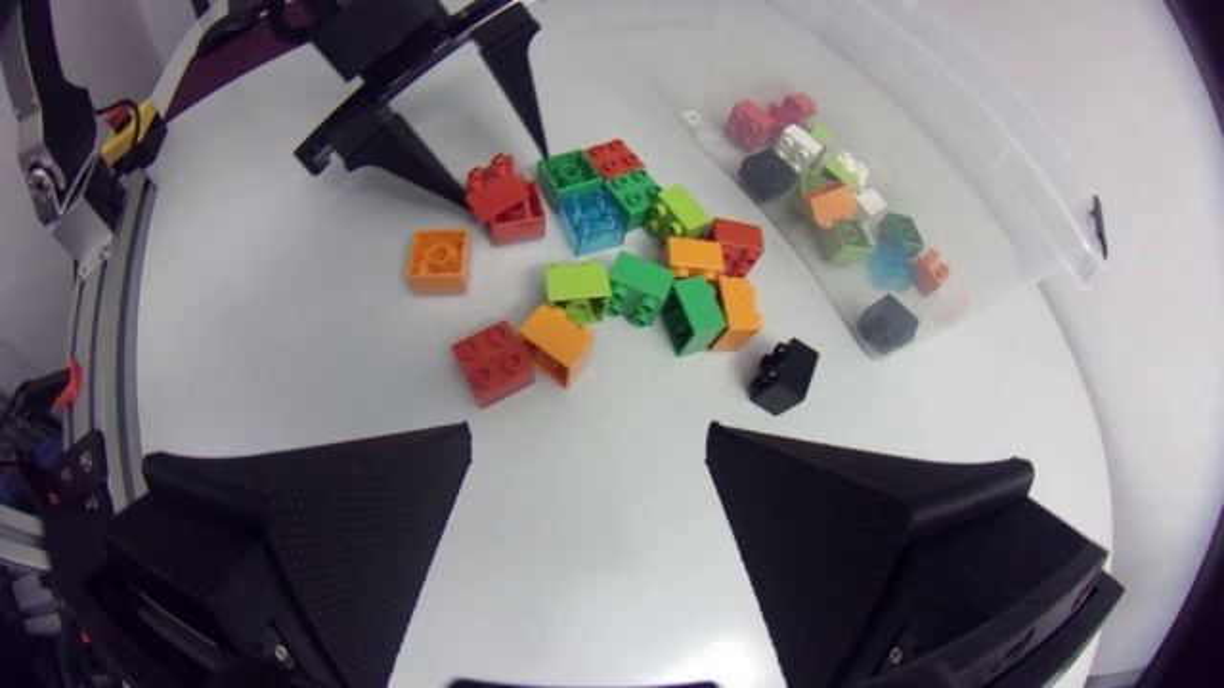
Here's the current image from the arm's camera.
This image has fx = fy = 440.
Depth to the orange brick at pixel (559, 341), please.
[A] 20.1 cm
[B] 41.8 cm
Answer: [A]
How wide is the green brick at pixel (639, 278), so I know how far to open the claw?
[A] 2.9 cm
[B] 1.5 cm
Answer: [A]
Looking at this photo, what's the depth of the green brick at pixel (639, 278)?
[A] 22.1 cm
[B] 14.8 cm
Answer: [A]
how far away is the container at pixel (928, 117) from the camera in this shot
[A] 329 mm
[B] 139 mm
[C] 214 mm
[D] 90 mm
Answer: [B]
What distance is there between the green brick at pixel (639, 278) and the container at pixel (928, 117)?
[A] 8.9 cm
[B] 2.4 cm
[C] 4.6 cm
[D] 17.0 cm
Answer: [D]
